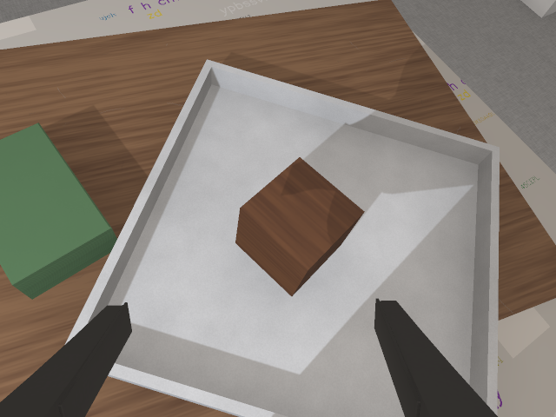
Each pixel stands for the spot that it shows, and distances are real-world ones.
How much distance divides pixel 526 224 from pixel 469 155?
5.9 centimetres

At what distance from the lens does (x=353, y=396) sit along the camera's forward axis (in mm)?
216

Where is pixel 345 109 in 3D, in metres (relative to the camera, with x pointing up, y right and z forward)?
(0.067, 0.045, 0.284)

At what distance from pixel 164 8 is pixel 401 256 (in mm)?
259

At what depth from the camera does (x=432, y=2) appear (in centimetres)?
181.0

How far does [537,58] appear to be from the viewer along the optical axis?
1.734 m

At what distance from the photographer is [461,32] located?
1.744 metres

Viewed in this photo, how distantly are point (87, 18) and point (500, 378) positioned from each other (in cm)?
36.3

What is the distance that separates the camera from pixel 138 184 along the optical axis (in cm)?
25.7

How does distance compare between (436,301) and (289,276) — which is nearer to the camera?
(289,276)

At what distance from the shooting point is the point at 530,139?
4.990 ft

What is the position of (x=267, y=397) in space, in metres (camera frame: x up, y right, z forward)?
(-0.094, -0.005, 0.210)

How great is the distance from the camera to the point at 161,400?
0.205 metres

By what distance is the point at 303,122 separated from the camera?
293 mm

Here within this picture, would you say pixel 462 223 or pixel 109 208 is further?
pixel 462 223

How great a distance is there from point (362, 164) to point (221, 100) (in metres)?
0.106
